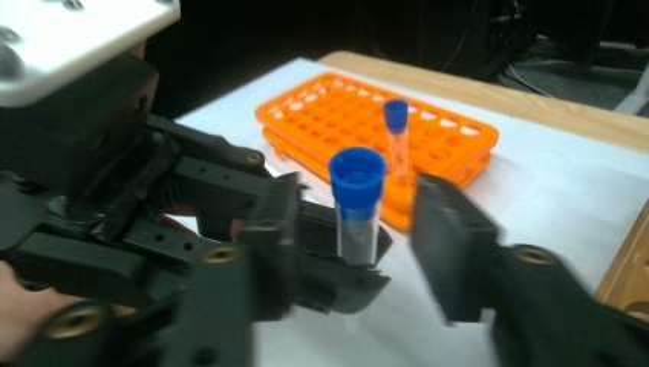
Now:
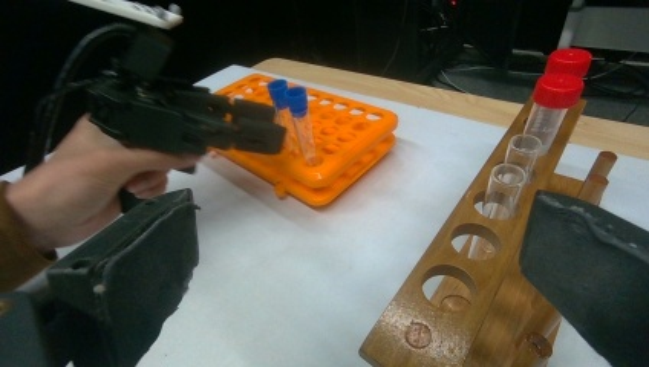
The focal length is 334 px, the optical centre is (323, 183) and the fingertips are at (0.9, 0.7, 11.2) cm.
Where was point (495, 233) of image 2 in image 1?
out of view
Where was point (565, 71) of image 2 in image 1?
out of view
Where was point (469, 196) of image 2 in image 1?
[637, 260]
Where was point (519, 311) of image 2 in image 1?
out of view
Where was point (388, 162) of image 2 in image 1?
[479, 182]
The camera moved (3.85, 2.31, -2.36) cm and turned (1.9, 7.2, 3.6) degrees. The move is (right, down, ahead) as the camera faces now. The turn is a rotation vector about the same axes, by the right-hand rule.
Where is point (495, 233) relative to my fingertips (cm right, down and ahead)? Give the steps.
Same point in image 1: out of view, so can't triangulate
Depth by eye ~ 16.2 cm
Right of the camera = (x - centre x) * depth / focal length = (495 - 323) * 16.2 / 334 = 8.3 cm
Down from the camera = (y - centre y) * depth / focal length = (233 - 183) * 16.2 / 334 = 2.4 cm
Offset = (right, down, depth) - fingertips = (8.3, 2.4, 16.2) - (0.9, 0.7, 11.2) = (7.4, 1.7, 5.0) cm
Between the fingers? no
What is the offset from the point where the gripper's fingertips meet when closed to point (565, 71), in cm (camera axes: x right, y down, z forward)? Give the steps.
Same point in image 1: out of view, so can't triangulate
Depth by eye ~ 19.1 cm
Right of the camera ~ 14.0 cm
Down from the camera ~ -6.5 cm
Offset = (right, down, depth) - fingertips = (14.0, -6.5, 19.1) - (0.9, 0.7, 11.2) = (13.1, -7.2, 7.9) cm
Between the fingers? no
